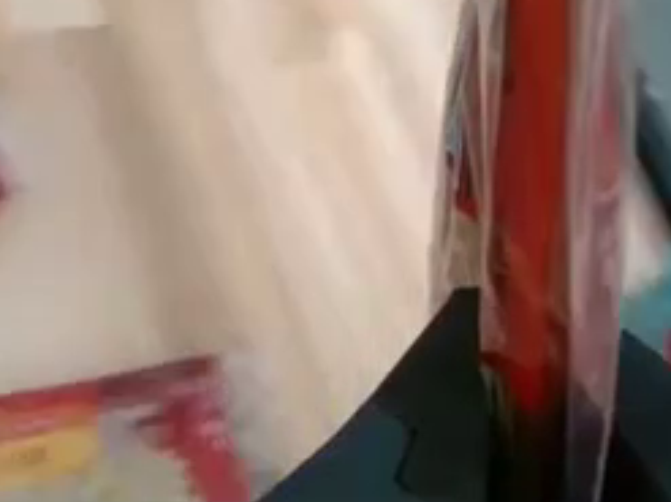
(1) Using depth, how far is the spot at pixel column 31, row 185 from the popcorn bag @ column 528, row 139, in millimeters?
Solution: 299
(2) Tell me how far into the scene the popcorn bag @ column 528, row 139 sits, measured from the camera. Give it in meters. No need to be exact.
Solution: 0.07
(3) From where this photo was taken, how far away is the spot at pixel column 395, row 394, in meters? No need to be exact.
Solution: 0.08
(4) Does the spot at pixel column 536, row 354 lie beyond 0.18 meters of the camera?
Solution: Nope.
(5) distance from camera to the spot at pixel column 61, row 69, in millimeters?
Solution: 364
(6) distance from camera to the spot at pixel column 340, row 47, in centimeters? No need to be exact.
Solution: 42
